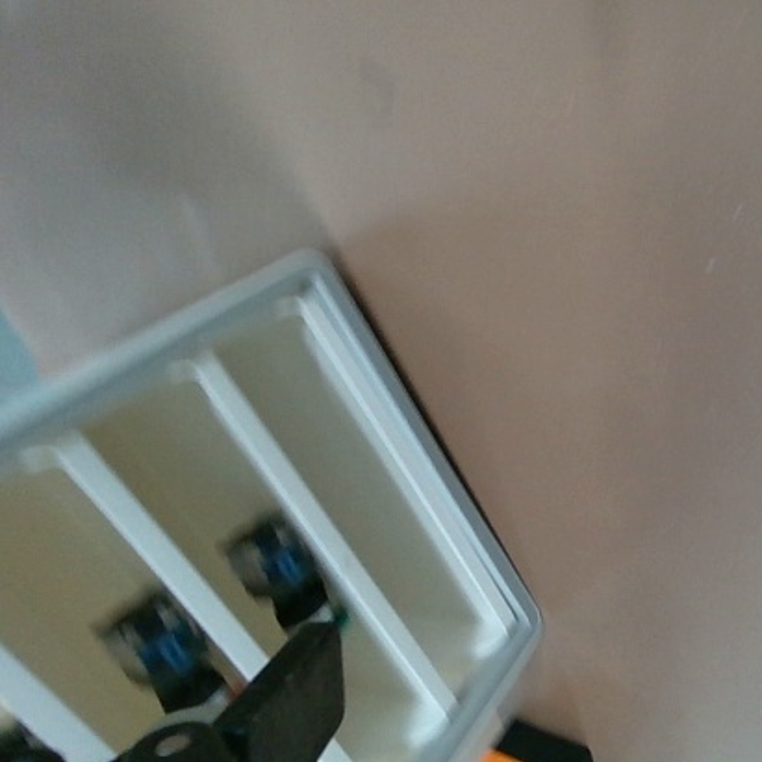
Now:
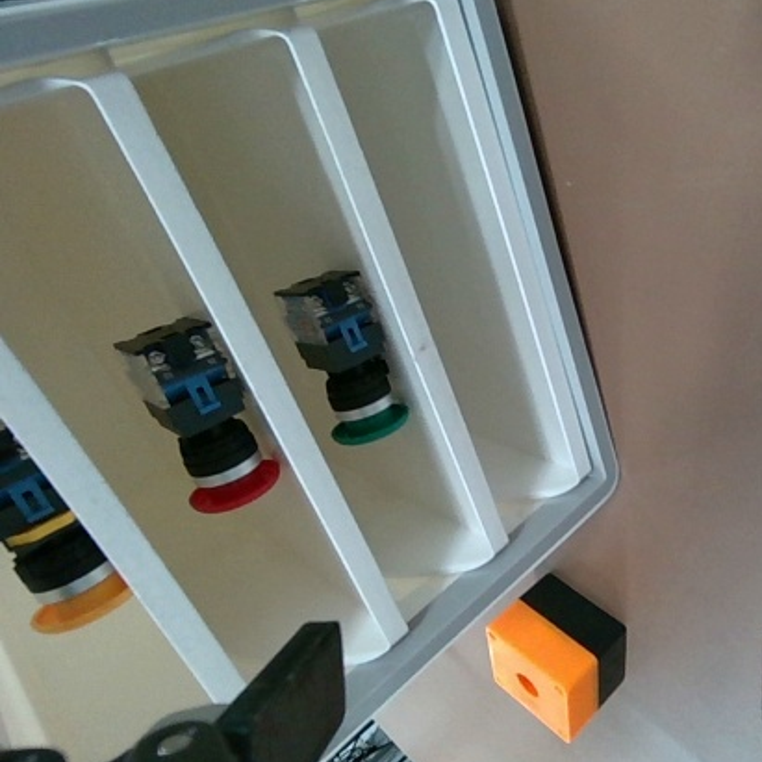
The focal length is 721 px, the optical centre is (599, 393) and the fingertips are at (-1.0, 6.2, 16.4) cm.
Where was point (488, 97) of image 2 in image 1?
[355, 357]
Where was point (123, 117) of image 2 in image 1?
[78, 459]
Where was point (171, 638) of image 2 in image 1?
out of view
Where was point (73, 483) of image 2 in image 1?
[80, 754]
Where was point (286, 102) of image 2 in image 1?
[201, 408]
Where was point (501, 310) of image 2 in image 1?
[407, 510]
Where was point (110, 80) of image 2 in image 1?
[66, 436]
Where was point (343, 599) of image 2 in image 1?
out of view
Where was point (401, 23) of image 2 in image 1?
[278, 323]
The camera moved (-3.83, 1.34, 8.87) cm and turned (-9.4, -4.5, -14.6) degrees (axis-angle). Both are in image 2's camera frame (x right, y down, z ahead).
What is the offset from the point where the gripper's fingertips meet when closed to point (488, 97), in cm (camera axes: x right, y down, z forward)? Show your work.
Match in image 1: (355, 357)
Lens distortion: small
With the camera's turn undone = (355, 357) rotated by (9.4, 4.5, 14.6) degrees = (442, 185)
Disparity in y = 185 - 97 = 88 px
Pixels from centre = 185 - 393 = -208 px
Depth = (focal length * move down - pixels from centre * move ahead) / disparity = (721 * 1.34 - (-208) * 8.87) / 88 = (966.14 - (-1844.96)) / 88 = 2811.1 / 88 = 31.9 cm
Right of the camera = (x - centre x) * depth / focal length = (488 - 599) * 31.9 / 721 = -4.9 cm
Down from the camera = (y - centre y) * depth / focal length = (97 - 393) * 31.9 / 721 = -13.1 cm
From the fingertips = (right, down, depth) - fingertips = (-4.9, -13.1, 31.9) - (-1.0, 6.2, 16.4) = (-3.9, -19.3, 15.5) cm
Between the fingers? no
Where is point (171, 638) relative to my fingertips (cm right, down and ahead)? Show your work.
Match in image 1: out of view, so can't triangulate
Depth: about 25.0 cm
Right of the camera: about -15.0 cm
Down from the camera: about 8.6 cm
From the fingertips = (right, down, depth) - fingertips = (-15.0, 8.6, 25.0) - (-1.0, 6.2, 16.4) = (-14.0, 2.4, 8.6) cm
Between the fingers? no
